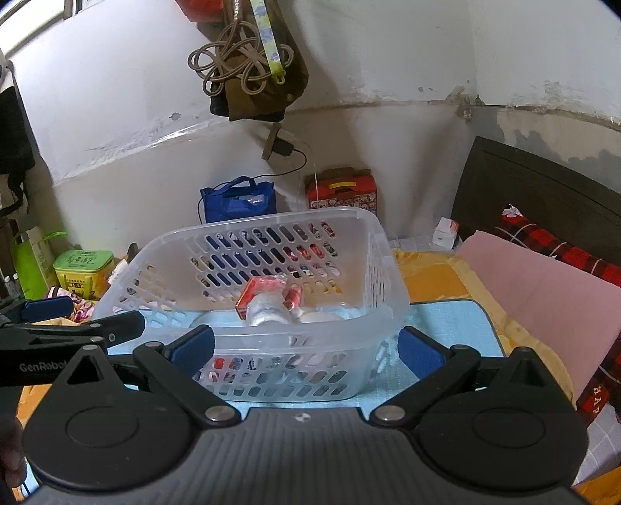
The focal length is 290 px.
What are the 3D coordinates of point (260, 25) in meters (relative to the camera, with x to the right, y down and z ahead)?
(-0.117, -0.589, 0.535)

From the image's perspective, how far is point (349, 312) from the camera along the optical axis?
36.5 cm

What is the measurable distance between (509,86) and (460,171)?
45.8cm

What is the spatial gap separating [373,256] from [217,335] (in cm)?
15.9

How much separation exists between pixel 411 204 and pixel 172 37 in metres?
1.15

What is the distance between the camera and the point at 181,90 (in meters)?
0.80

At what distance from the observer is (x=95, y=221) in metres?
0.95

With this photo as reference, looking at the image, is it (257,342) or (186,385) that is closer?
(186,385)

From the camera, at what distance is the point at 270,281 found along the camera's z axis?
347 mm

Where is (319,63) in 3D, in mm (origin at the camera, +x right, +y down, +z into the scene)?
(41, -689, 840)

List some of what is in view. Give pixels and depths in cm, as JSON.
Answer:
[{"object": "blue mat", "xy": [450, 323], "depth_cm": 32.0}]

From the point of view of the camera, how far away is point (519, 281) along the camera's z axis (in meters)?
0.61

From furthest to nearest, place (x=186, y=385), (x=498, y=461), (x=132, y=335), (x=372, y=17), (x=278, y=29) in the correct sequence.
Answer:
1. (x=372, y=17)
2. (x=278, y=29)
3. (x=132, y=335)
4. (x=186, y=385)
5. (x=498, y=461)

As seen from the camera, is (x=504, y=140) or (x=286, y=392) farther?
(x=504, y=140)

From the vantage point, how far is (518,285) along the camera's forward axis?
0.60 meters

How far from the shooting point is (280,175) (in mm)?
1021

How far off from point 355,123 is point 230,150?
1.515ft

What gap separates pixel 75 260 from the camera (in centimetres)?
91.6
